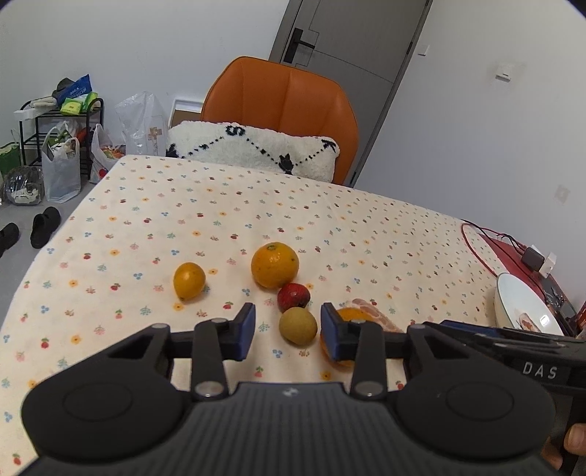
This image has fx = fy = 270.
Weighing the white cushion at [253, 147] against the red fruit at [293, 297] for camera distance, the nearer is the red fruit.
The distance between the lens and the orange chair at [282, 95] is 74.2 cm.
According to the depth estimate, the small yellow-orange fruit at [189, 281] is 18.5 cm from the camera.
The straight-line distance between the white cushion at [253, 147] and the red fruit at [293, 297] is 53.4 cm.
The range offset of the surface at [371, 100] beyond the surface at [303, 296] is 142.7 cm.
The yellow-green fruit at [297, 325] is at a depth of 18.3 cm.
